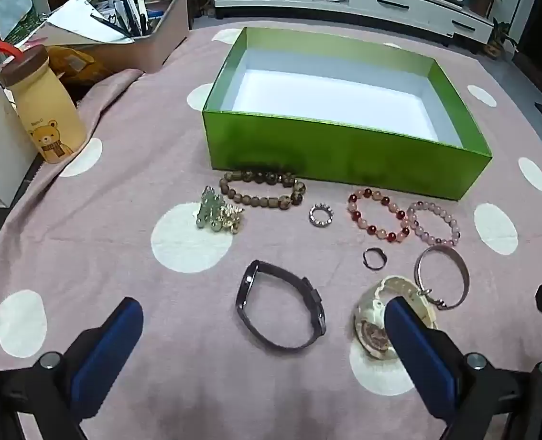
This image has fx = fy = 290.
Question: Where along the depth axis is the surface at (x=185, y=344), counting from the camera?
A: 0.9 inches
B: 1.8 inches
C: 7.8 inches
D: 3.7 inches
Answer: C

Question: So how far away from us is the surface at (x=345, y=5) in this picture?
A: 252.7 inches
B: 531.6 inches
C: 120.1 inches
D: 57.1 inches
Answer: D

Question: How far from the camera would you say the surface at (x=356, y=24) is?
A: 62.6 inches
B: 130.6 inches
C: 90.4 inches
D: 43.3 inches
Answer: A

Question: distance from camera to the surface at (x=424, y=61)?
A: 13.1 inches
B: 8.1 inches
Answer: A

